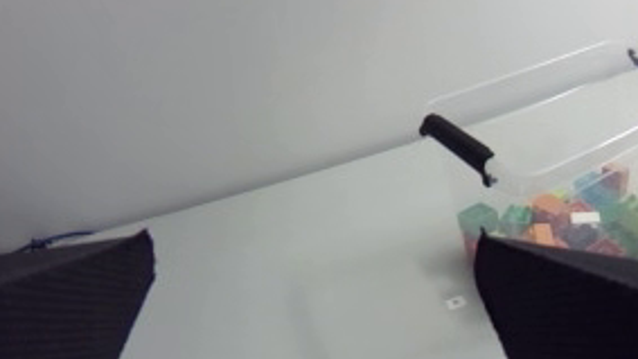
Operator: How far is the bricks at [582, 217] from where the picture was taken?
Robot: That's 38.5 cm.
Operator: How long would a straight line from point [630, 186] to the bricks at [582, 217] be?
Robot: That's roughly 5.5 cm.
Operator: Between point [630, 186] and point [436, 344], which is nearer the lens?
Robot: Point [630, 186] is closer.
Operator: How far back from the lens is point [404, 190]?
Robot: Estimated at 70.2 cm.
